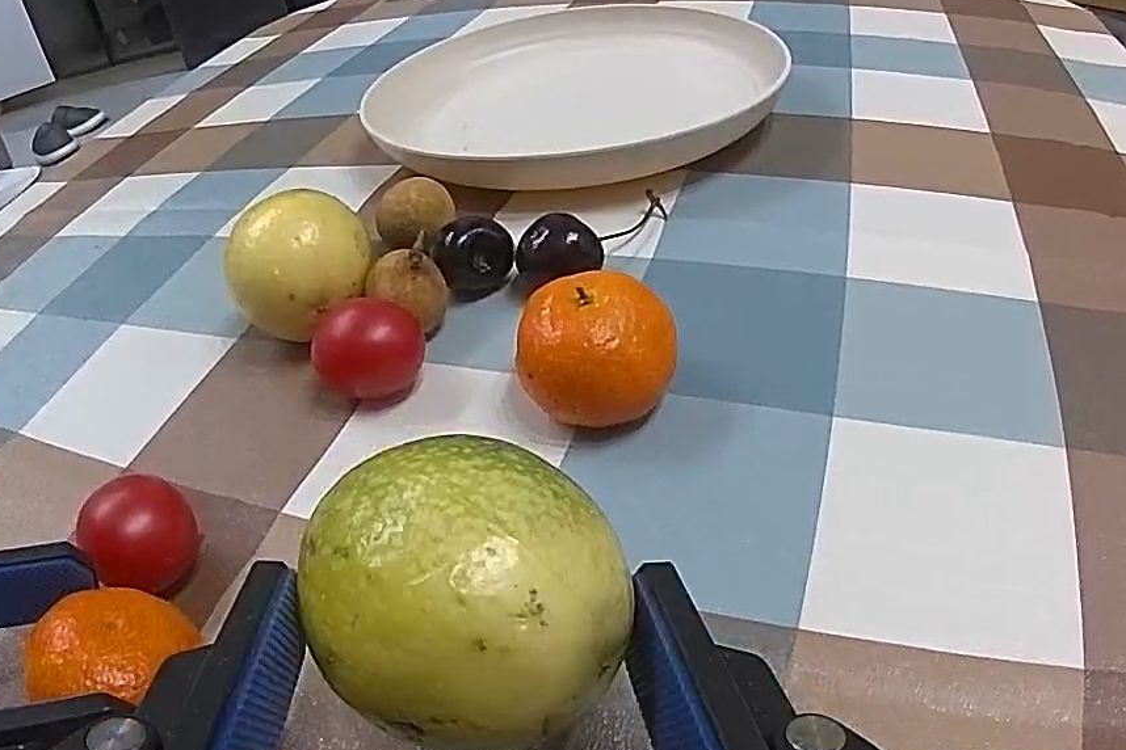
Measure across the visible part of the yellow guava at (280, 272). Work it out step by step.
Actual size: about 5.4 cm
Opposite edges: (239, 310), (352, 208)
Size in pixels = sqrt((352 - 239)^2 + (310 - 208)^2) = 152 px
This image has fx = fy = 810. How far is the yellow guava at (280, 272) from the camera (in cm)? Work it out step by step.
Distance from the camera = focal length * actual size / size in pixels = 810 * 5.4 / 152 = 28.8 cm
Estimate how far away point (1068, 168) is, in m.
0.290
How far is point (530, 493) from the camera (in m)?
0.116
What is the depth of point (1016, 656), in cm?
14.8
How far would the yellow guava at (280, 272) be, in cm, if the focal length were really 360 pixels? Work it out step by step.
Distance from the camera = focal length * actual size / size in pixels = 360 * 5.4 / 152 = 12.8 cm
